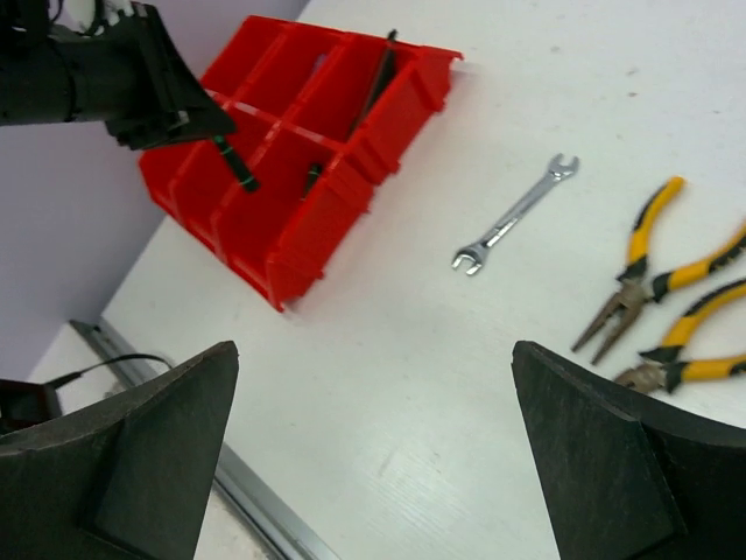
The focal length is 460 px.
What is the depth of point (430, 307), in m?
0.433
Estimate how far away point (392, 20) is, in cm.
64.0
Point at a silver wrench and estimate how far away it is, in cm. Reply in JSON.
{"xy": [513, 215], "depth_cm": 42.8}
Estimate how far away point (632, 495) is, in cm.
8.0
